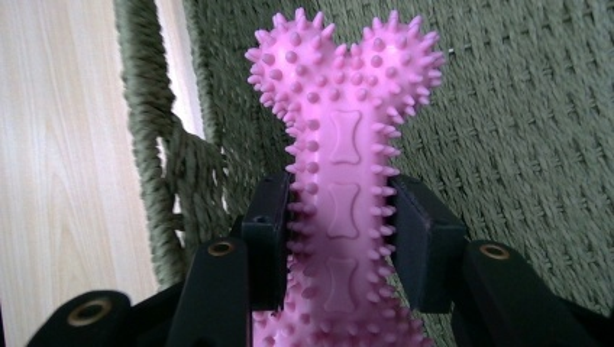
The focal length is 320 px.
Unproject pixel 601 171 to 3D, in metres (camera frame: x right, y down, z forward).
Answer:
(0.158, -0.001, 0.167)

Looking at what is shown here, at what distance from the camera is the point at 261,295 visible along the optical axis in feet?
0.227

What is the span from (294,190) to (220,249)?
23 mm

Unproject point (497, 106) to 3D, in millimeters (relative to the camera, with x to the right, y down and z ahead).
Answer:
(110, -39, 179)

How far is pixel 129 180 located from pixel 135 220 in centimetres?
3.0

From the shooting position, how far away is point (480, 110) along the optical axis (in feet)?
0.594

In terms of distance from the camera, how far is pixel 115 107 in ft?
0.782

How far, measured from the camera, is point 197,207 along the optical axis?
0.106 m

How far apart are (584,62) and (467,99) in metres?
0.063

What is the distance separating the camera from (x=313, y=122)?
0.075 metres

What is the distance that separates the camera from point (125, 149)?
0.233 metres

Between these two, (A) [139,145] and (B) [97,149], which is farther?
(B) [97,149]

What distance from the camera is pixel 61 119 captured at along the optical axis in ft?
0.813

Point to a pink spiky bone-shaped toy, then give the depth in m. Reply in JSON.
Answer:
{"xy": [341, 166], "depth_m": 0.075}

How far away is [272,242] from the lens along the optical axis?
6.7cm

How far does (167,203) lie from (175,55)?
179 millimetres

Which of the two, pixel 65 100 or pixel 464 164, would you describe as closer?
pixel 464 164

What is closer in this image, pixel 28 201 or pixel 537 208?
pixel 537 208
